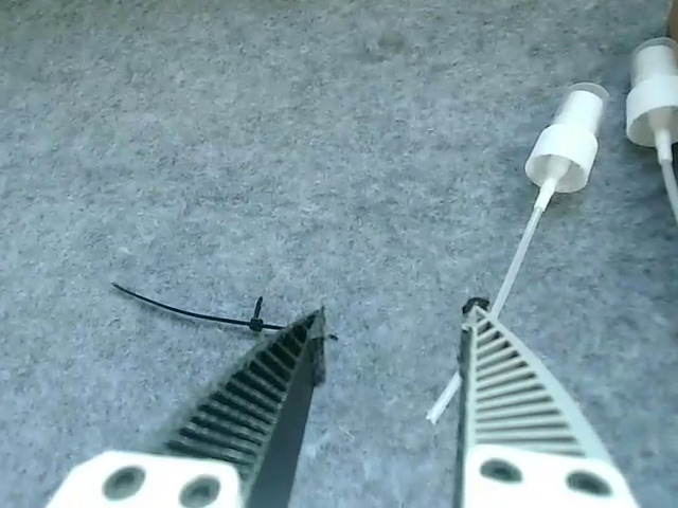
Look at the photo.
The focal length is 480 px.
### Is the spot at pixel column 200, row 119 at a shallower depth than the spot at pixel column 152, row 316? Return a boolean.
False

### Checking: how far is the spot at pixel column 542, row 238 from my camera right now?
About 18.7 centimeters.

### Find the distance between the spot at pixel column 518, row 169 and the camera.
About 20.1 centimeters.

### The spot at pixel column 95, row 436 nearer to the lens than the spot at pixel column 70, row 149? Return a boolean.
True

### distance from camera to the spot at pixel column 476, row 135?
About 21.3 centimeters.

